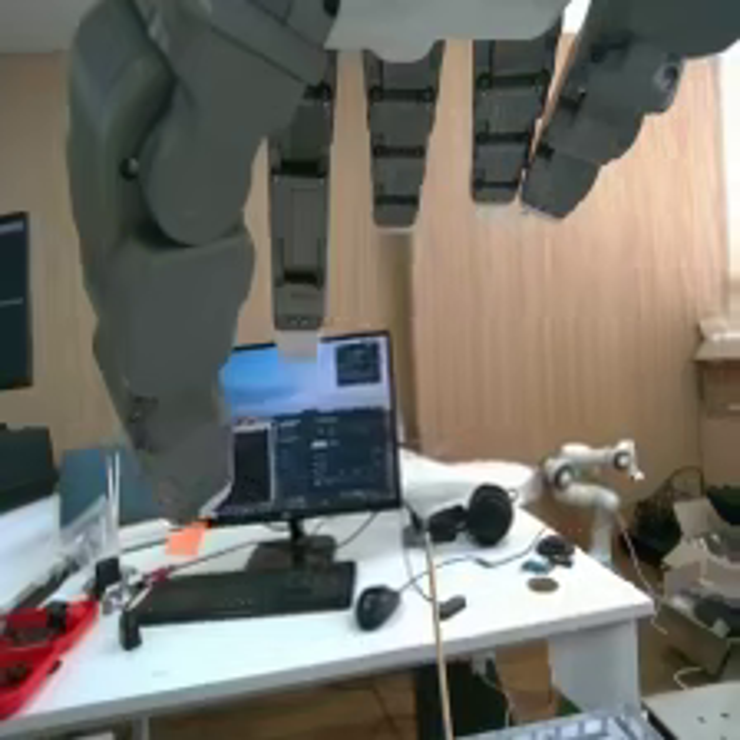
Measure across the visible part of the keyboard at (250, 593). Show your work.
Real span ~ 42.9 cm
Endpoints: (139, 603), (350, 585)
Span in the image = sqrt((350 - 139)**2 + (603 - 585)**2) = 212 px
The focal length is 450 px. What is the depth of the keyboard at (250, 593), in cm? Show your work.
Depth = focal length * real span / span in the image = 450 * 42.9 / 212 = 91.1 cm
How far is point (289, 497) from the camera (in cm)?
107.3
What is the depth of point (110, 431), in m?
2.648
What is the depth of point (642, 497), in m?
2.879
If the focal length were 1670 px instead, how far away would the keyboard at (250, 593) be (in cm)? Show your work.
Depth = focal length * real span / span in the image = 1670 * 42.9 / 212 = 337.9 cm
